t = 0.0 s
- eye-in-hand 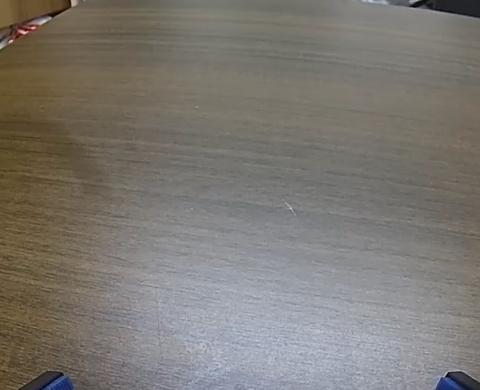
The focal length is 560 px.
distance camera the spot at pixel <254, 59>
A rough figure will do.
15 in
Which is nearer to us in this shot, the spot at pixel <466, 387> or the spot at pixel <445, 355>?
The spot at pixel <466, 387>
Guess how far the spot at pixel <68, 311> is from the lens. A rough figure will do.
7 in
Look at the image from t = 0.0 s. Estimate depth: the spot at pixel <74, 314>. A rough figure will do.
7 in
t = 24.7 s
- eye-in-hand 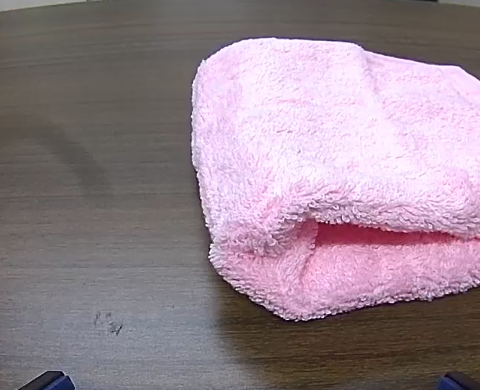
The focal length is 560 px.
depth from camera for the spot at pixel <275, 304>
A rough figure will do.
7 in
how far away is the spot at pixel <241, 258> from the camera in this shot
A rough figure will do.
7 in
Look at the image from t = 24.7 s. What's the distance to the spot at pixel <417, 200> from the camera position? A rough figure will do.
7 in
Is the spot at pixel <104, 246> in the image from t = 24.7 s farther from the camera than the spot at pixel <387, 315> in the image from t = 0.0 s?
Yes
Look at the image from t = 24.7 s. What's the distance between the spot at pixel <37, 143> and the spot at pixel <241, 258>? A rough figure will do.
7 in
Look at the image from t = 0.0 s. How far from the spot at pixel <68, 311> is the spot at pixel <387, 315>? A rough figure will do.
4 in
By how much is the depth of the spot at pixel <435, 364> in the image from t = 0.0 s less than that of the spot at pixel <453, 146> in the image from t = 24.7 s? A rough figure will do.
3 in
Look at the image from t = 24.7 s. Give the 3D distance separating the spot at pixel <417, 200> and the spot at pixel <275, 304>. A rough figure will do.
2 in
